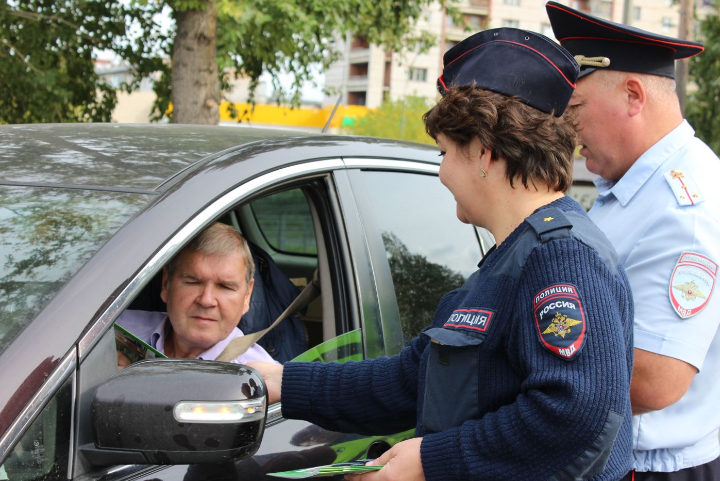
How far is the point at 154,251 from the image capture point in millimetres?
1498

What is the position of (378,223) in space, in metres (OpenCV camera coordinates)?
(0.05, -0.05, 2.27)

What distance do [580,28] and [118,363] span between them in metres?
1.41

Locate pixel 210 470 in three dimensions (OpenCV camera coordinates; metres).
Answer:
(-0.29, 0.45, 1.57)

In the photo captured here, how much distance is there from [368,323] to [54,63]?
9.31m

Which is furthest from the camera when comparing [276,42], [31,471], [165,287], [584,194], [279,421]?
[584,194]

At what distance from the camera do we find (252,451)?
4.57ft

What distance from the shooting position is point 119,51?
1065 cm

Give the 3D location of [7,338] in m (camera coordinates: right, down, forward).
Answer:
(-0.58, 0.16, 1.32)

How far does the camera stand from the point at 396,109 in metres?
33.6

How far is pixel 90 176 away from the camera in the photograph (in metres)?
1.71

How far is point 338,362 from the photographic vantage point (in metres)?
2.03

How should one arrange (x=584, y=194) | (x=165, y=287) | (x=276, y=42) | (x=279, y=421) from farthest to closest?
(x=584, y=194)
(x=276, y=42)
(x=165, y=287)
(x=279, y=421)

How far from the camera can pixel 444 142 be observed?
5.08 ft

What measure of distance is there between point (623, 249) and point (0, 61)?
31.8 ft

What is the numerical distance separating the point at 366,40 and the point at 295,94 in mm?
1229

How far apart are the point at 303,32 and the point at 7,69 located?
13.5 feet

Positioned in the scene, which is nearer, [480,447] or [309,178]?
[480,447]

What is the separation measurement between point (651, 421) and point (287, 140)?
1130 millimetres

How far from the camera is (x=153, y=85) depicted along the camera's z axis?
36.7ft

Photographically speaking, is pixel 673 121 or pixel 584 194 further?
pixel 584 194

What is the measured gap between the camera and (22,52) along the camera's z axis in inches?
396
